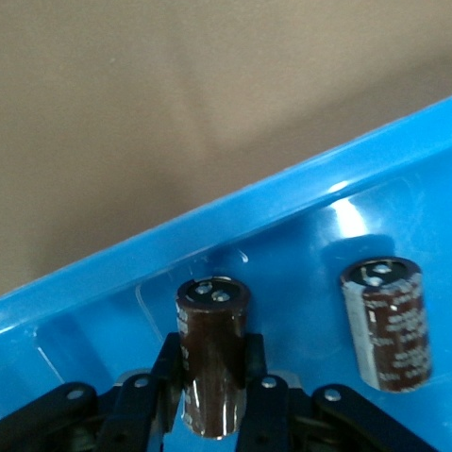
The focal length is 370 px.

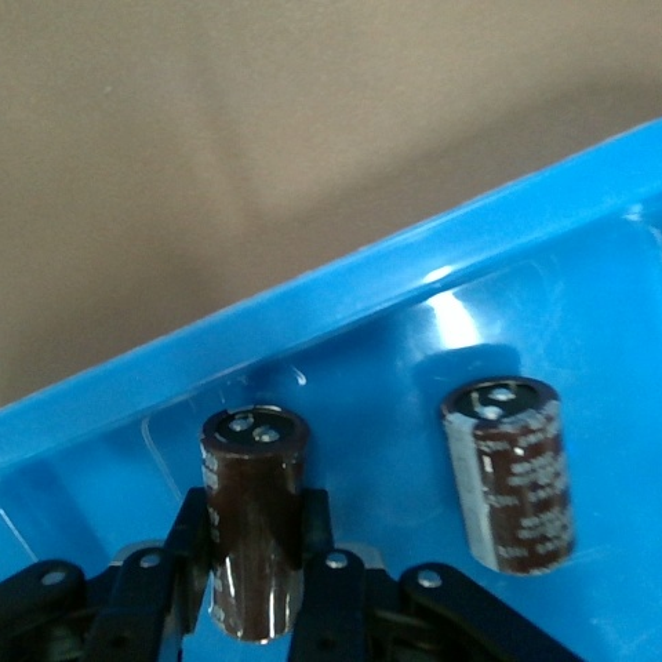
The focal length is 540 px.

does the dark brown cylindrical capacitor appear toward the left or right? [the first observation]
right
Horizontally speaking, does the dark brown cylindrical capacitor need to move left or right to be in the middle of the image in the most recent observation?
left
